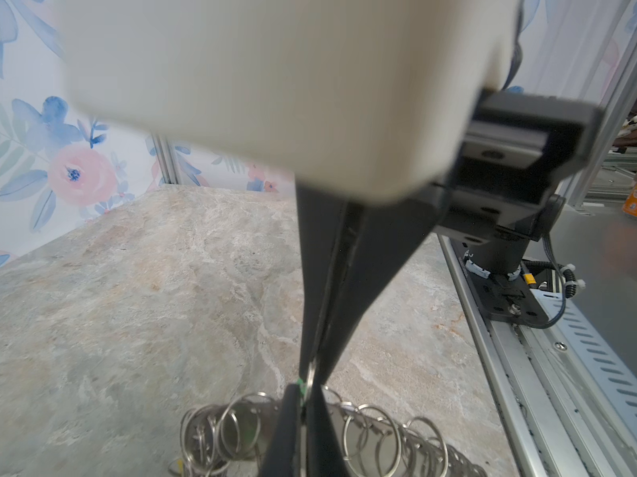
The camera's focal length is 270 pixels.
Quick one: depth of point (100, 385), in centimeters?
Close to 25.0 cm.
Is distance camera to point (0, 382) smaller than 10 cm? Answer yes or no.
no
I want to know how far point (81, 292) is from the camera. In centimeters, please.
Its depth is about 36.0 cm.
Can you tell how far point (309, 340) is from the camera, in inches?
About 3.9 in from the camera.
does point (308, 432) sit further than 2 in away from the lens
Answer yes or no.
yes
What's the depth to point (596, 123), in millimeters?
70 mm from the camera.
